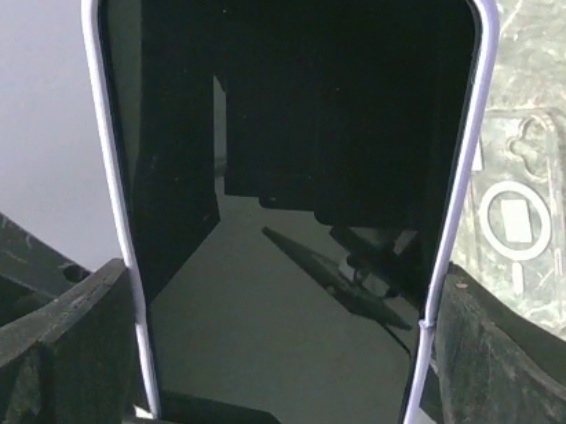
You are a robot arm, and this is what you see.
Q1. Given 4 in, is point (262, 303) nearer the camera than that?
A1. no

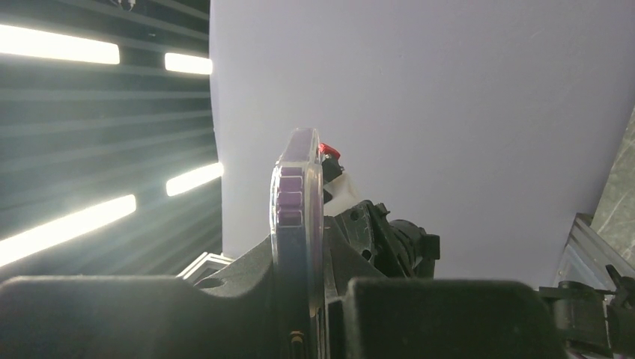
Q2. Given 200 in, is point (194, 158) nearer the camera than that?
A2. yes

